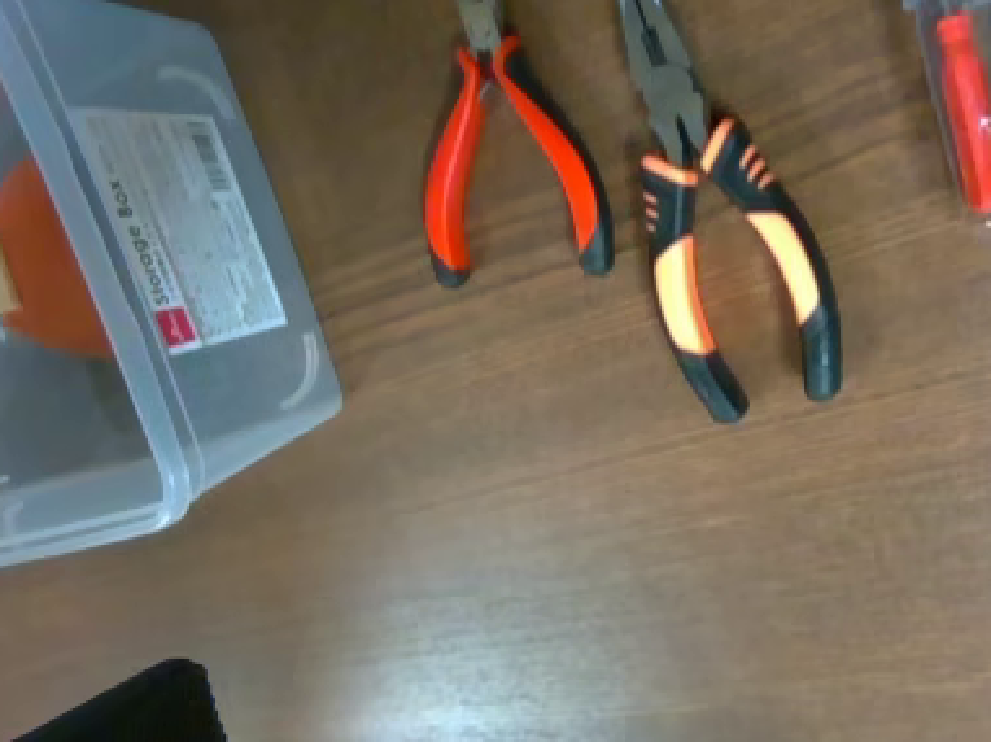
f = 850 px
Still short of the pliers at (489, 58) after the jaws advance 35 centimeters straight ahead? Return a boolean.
False
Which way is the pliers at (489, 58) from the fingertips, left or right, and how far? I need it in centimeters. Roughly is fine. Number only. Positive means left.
+4
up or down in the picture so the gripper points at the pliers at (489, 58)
up
